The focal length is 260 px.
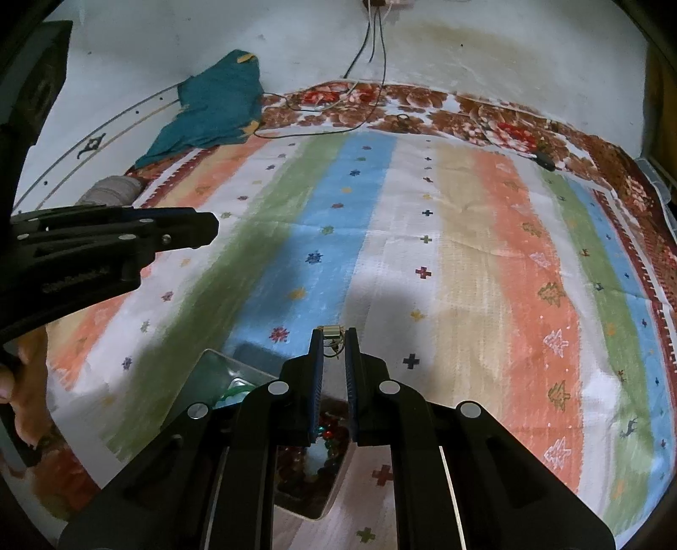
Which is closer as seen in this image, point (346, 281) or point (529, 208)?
point (346, 281)

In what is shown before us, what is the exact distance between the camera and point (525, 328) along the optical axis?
0.811 ft

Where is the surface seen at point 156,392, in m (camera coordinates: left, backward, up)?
(0.208, -0.224, -0.133)

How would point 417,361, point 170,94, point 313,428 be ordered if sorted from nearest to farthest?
point 313,428 < point 417,361 < point 170,94

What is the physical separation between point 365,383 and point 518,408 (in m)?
0.228

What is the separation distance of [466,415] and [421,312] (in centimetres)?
22.1

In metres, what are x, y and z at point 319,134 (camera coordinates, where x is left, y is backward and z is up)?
(0.050, -0.635, 0.388)

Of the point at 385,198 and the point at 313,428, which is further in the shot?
the point at 385,198

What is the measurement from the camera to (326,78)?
796 mm

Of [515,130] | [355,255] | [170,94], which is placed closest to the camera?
[355,255]

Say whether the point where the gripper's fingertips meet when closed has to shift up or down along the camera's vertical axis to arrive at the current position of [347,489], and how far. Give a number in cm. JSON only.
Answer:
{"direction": "down", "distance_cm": 14.1}

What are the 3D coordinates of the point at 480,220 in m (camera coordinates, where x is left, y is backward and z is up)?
(-0.230, -0.367, 0.090)

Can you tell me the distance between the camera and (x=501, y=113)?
2.009 ft

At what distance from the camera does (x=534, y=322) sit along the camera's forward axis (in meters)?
0.250

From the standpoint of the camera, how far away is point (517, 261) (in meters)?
0.307

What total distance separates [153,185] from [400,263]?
0.707m

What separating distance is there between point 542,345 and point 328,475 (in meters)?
0.273

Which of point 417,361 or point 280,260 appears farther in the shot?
point 280,260

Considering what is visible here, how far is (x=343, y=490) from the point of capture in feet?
0.535

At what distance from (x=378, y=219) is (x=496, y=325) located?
22.6 centimetres

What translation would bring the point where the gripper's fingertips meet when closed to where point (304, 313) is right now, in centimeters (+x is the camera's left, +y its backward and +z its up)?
(4.0, -16.6, -0.5)

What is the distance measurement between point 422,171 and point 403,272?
10.83 inches

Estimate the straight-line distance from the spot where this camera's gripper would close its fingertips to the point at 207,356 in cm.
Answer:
13.7

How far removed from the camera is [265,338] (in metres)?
0.276

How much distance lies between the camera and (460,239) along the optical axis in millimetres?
341

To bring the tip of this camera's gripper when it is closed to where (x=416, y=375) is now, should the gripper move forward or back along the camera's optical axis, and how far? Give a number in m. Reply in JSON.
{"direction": "forward", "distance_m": 0.104}

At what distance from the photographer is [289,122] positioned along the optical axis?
723 mm
